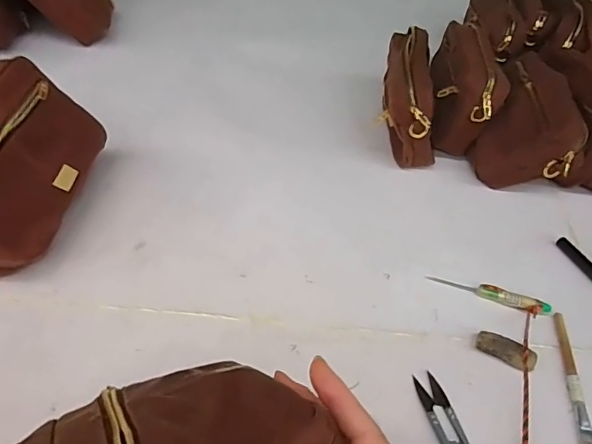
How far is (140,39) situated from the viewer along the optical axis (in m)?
0.81

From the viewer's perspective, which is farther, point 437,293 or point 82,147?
point 82,147

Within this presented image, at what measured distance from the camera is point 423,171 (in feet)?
2.03

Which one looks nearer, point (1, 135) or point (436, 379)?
point (436, 379)

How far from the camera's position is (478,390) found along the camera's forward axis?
39.4 centimetres

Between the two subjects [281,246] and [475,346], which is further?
[281,246]

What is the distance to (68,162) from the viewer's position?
19.64 inches

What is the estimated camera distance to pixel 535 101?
56.9 cm

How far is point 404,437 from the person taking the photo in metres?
0.37

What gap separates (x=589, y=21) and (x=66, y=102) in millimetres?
740

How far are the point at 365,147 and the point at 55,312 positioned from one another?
41.1 cm

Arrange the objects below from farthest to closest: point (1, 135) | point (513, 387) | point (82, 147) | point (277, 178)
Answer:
point (277, 178) > point (82, 147) > point (1, 135) > point (513, 387)

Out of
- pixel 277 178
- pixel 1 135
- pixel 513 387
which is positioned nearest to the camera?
pixel 513 387

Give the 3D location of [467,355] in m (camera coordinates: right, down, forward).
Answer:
(0.154, 0.119, 0.417)

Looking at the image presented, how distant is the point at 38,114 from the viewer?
0.48 metres

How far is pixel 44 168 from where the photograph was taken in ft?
1.55

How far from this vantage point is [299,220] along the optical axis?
0.54 metres

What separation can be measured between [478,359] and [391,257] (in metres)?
0.14

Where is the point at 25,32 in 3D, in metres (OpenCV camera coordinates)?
(-0.432, -0.304, 0.804)

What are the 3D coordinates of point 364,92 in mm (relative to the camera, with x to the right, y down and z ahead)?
(103, -192, 704)

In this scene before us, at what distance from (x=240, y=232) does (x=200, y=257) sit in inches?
2.05

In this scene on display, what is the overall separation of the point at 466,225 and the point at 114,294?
38.7cm

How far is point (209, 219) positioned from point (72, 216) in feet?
0.46
